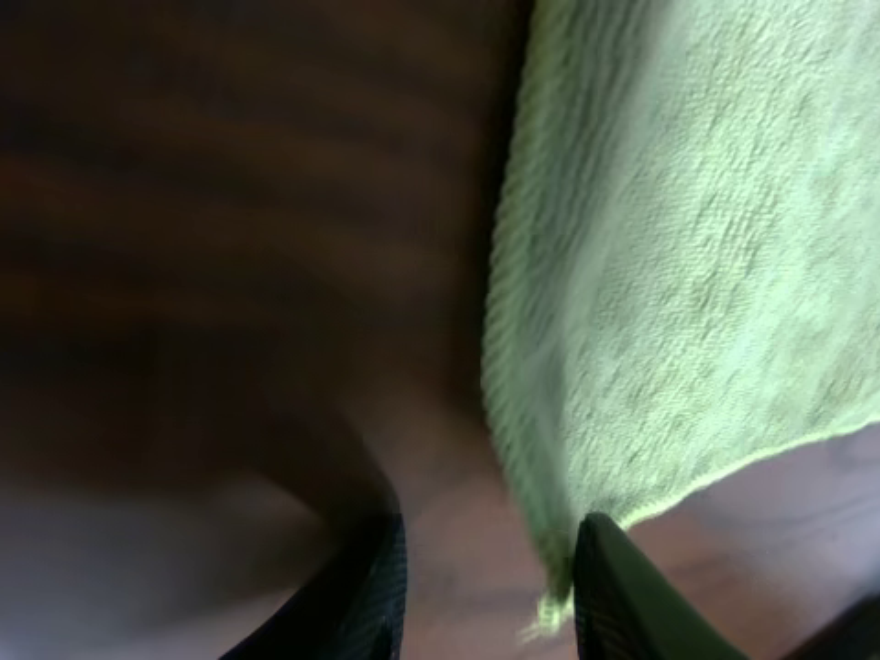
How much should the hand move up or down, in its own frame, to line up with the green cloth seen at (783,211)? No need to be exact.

Move the gripper 4 cm up.

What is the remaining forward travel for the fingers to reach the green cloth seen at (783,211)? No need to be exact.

5 cm or so.

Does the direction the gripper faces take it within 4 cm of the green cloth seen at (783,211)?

no

